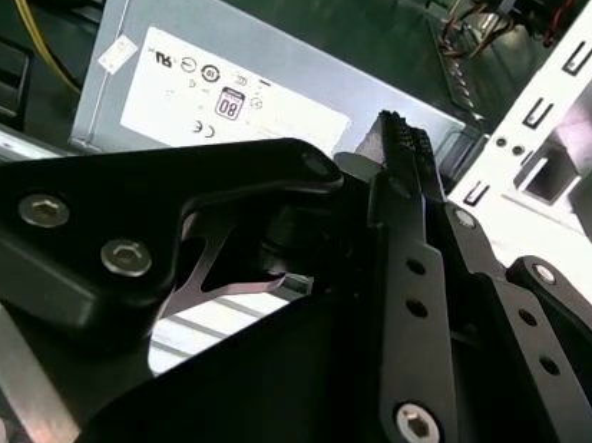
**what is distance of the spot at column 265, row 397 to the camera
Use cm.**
About 7.2 cm from the camera.

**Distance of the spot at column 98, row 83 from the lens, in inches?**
8.4 in from the camera.

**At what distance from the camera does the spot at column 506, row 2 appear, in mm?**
176 mm or so.

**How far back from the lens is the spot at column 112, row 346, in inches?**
Approximately 3.0 in.

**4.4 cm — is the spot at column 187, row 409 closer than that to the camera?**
No.

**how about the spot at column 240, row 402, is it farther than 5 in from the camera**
No.

